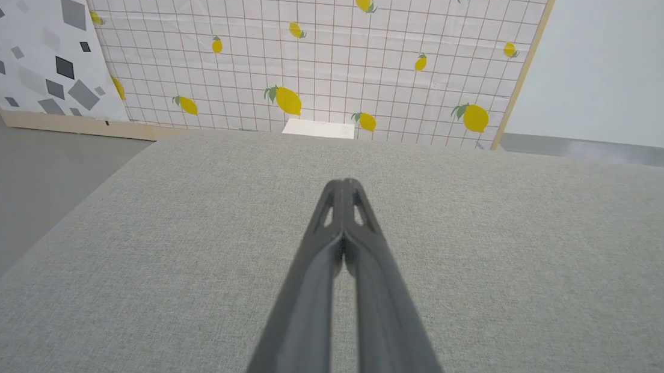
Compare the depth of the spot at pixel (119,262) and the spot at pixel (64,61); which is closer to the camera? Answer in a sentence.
The closer one is the spot at pixel (119,262).
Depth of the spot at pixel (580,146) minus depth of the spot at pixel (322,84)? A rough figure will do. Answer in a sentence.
The gap is 24 cm.
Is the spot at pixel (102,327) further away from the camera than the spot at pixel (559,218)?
no
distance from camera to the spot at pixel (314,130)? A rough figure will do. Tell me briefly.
92 cm from the camera.
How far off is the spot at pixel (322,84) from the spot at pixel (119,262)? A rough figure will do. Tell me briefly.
Around 75 cm.
